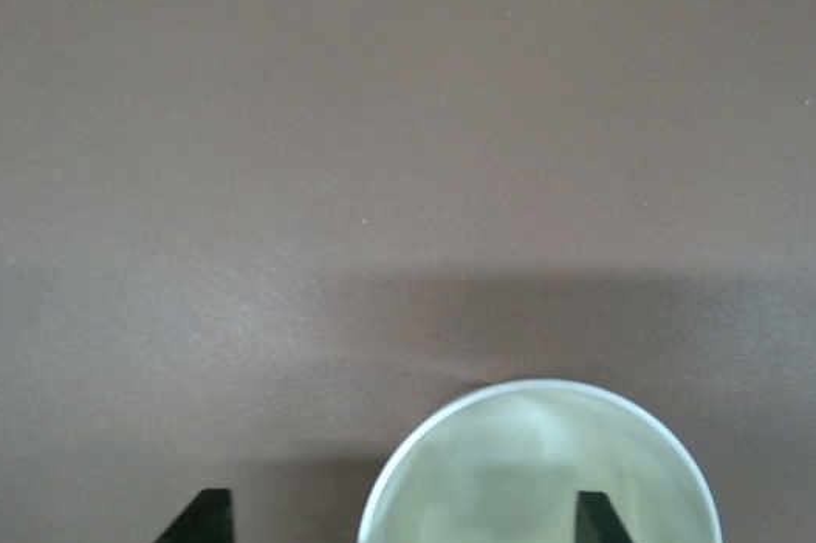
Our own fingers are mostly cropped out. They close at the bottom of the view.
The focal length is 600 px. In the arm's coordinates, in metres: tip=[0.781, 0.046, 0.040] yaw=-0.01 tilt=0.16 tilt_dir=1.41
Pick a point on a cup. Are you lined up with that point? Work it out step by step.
Cup: at (465, 536)
Spot straight below the gripper: (408, 495)
Error right in the image ≈ 0.019 m
Error up in the image ≈ -0.016 m
Image right, in the arm's axes = (cos(yaw), sin(yaw)) = (cos(-0.01), sin(-0.01)) = (1.000, -0.010)
Image up, in the arm's axes = (-sin(yaw), cos(yaw)) = (0.010, 1.000)
Move = error right × image right + error up × image up = 0.019 × (1.000, -0.010) + (-0.016) × (0.010, 1.000) = (0.019, -0.016) m
New position = tip + move = (0.781, 0.046) + (0.019, -0.016) = (0.800, 0.030) m
Length of the move = √(0.019² + (-0.016)²) = 0.025 m
Lined up (within 0.02 m)? 0.025 ≥ 0.02, so no
